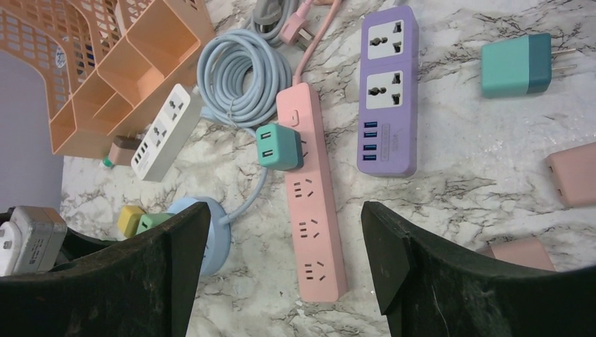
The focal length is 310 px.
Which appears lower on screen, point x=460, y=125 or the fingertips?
the fingertips
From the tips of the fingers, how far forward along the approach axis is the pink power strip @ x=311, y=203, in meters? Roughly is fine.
0.09 meters
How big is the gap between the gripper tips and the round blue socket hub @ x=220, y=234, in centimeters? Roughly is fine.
25 centimeters
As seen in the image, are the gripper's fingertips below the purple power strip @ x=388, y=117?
yes
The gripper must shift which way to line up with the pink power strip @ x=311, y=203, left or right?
right
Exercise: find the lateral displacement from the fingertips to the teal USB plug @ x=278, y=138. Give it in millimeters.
left 12 millimeters
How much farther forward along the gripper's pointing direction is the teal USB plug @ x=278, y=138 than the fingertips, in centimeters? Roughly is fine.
13 centimeters
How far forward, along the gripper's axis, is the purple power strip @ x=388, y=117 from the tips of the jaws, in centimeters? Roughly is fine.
13 centimeters
